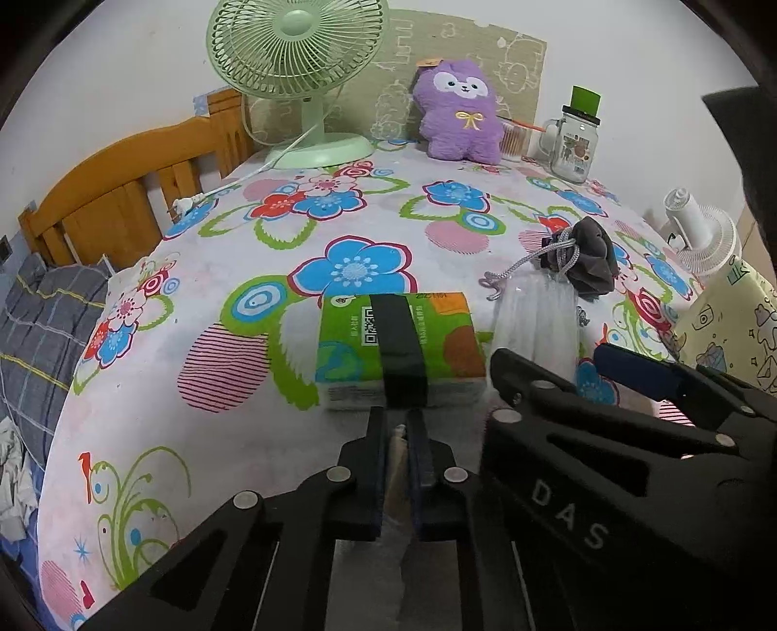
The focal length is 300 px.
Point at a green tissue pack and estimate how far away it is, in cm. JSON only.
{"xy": [387, 349], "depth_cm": 12.7}
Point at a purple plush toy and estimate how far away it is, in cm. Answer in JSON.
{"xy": [454, 97], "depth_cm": 34.3}
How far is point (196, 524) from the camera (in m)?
0.091
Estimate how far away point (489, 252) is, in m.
0.225
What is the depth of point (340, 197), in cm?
28.4
